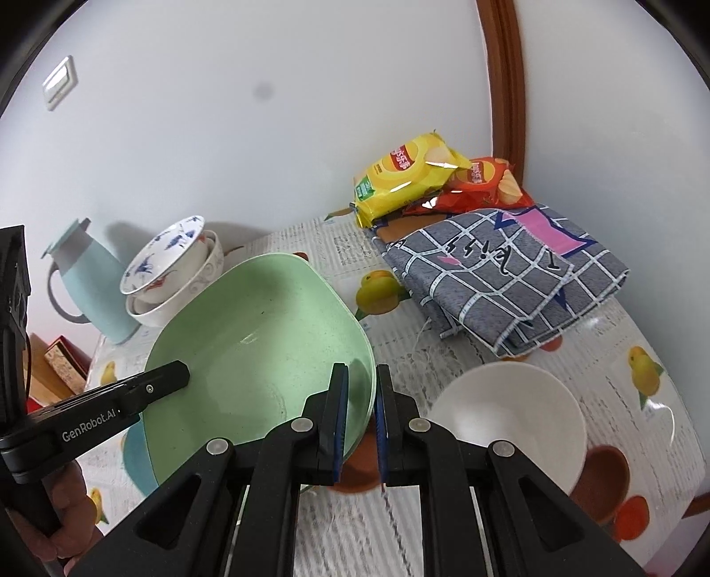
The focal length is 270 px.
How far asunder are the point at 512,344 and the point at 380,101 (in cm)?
43.0

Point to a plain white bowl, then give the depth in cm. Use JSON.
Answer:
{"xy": [510, 421], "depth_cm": 18.3}

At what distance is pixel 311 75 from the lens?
0.319 meters

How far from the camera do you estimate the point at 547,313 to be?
0.236 metres

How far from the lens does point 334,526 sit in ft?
0.548

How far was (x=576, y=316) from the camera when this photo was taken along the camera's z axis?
0.227 m

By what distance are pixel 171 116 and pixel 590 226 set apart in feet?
2.449

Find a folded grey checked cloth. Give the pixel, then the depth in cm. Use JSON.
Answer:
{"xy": [510, 270], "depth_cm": 27.1}

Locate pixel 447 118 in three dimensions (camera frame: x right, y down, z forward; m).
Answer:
(0.168, -0.357, 0.423)

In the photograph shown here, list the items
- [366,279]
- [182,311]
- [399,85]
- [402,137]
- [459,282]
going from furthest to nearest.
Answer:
[402,137] > [399,85] > [366,279] > [459,282] > [182,311]

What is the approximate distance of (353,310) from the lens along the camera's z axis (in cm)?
31.7

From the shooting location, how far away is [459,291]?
0.231m

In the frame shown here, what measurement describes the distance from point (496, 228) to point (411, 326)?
16.0cm

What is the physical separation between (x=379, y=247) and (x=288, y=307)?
0.239 meters

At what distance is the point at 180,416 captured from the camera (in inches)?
5.32

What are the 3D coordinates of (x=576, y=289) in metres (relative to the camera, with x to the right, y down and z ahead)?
(0.246, -0.016, 0.241)

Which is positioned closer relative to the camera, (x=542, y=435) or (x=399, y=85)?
(x=542, y=435)

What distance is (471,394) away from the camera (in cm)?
18.2

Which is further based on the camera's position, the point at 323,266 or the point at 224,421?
the point at 323,266
